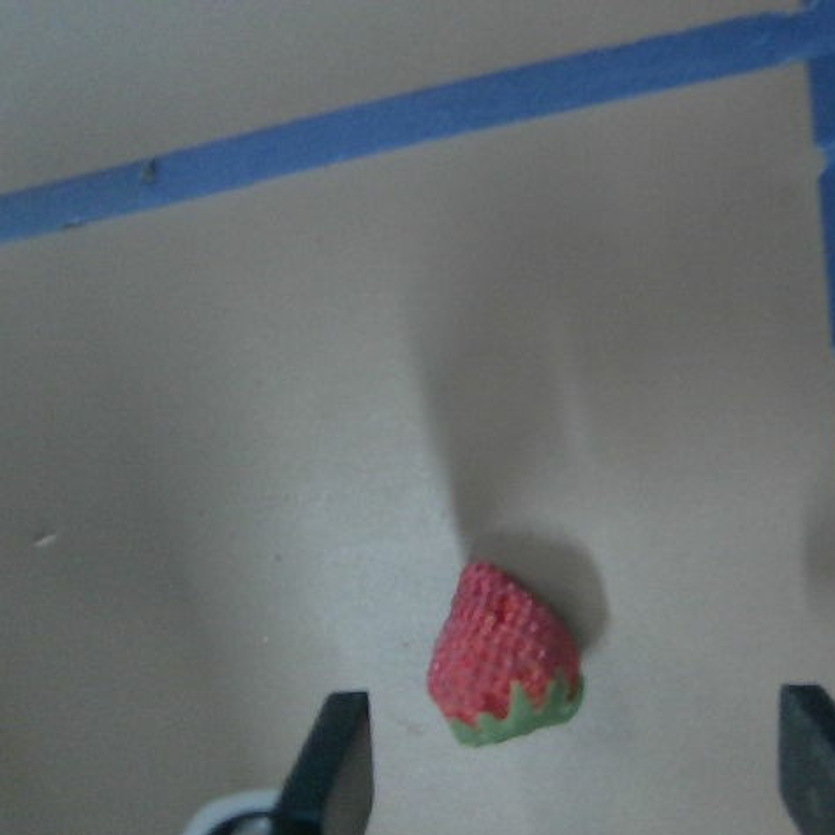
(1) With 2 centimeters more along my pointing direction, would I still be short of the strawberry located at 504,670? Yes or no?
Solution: yes
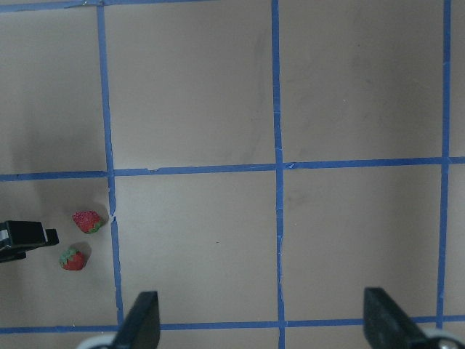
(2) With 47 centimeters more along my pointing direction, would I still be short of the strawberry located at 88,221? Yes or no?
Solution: no
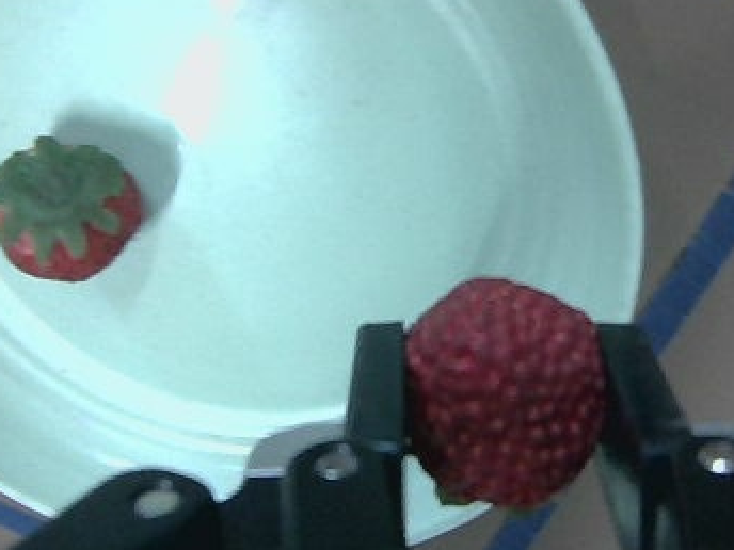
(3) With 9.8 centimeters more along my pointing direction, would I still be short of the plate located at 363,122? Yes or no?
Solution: no
